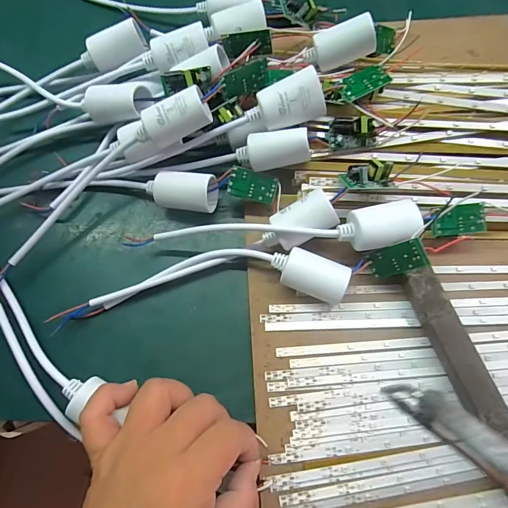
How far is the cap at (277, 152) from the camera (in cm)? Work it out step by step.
Edge pixels: (235, 154), (309, 145)
True span ≈ 5.4 cm
Apparent span = √((309 − 235)² + (154 − 145)²) = 75 px
Focal length ≈ 360 px
Depth = focal length × true span / apparent span = 360 × 5.4 / 75 = 25.9 cm
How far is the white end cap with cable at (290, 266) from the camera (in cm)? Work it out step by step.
Edge pixels: (51, 316), (343, 299)
True span ≈ 20.9 cm
Apparent span = √((343 − 51)² + (316 − 299)²) = 292 px
Depth = focal length × true span / apparent span = 360 × 20.9 / 292 = 25.8 cm
